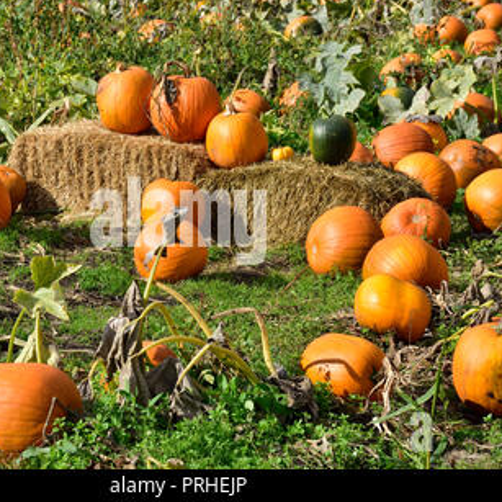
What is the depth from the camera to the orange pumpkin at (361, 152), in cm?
719.5
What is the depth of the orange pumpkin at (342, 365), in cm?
408.2
